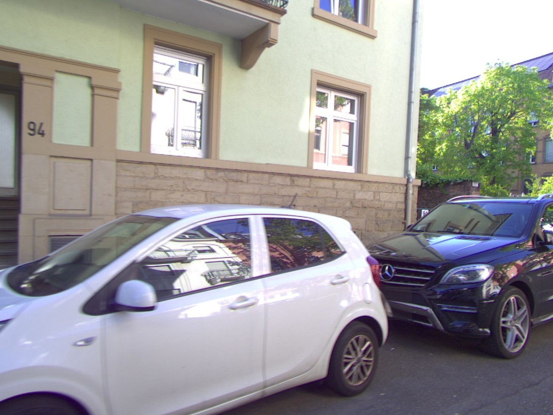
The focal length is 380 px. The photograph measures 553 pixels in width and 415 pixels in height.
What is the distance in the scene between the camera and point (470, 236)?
15.1ft

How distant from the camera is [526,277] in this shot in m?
4.37

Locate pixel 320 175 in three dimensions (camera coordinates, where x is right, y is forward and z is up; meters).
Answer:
(0.95, 8.52, 0.69)

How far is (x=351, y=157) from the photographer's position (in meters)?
9.46

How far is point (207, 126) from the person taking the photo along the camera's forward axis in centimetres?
694

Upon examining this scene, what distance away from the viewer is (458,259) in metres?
4.15

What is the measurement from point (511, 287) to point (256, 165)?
4600 mm

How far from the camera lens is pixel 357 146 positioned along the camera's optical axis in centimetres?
932

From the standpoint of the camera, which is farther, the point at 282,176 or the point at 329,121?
the point at 329,121

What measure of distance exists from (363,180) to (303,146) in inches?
78.1

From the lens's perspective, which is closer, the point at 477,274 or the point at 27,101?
the point at 477,274

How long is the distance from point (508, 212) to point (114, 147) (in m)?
7.03

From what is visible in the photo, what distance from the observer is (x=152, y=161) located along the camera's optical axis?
247 inches

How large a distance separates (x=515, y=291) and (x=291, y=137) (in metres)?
4.91

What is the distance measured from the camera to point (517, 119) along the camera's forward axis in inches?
1586

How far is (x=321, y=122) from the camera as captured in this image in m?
9.35

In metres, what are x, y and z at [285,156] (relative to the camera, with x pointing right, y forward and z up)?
(0.17, 8.03, 1.04)

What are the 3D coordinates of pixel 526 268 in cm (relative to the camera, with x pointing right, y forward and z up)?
(279, 454, -67)

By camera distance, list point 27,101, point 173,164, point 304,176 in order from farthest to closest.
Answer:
1. point 304,176
2. point 173,164
3. point 27,101

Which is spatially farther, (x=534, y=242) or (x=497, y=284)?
(x=534, y=242)

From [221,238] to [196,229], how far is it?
0.92ft

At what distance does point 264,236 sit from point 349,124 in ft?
23.7

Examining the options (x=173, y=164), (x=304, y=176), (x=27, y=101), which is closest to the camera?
(x=27, y=101)
